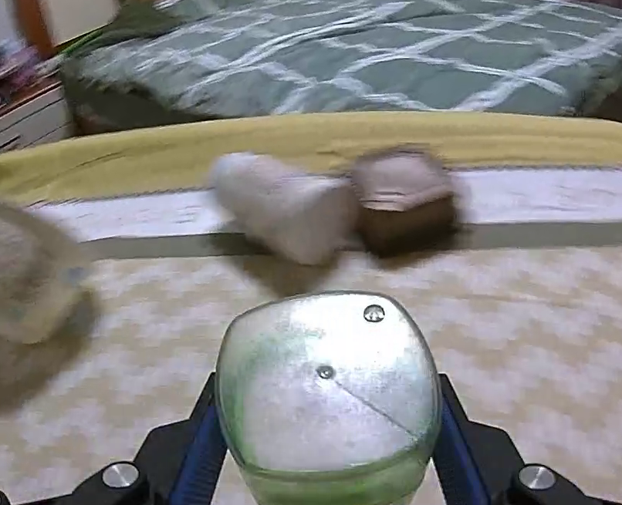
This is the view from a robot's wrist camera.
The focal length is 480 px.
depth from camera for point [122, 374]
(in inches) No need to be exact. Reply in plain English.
The depth of point [122, 374] is 9 in.

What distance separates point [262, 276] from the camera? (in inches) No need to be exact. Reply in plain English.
Point [262, 276] is at a depth of 11 in.

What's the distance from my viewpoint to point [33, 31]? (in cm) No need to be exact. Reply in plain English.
Looking through the camera, point [33, 31] is about 179 cm away.

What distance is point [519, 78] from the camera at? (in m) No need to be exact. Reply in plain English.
Point [519, 78] appears at a camera distance of 0.88 m.

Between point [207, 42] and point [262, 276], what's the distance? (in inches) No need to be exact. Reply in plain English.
Point [262, 276] lies at a distance from point [207, 42] of about 53 in.

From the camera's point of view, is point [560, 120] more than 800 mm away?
no

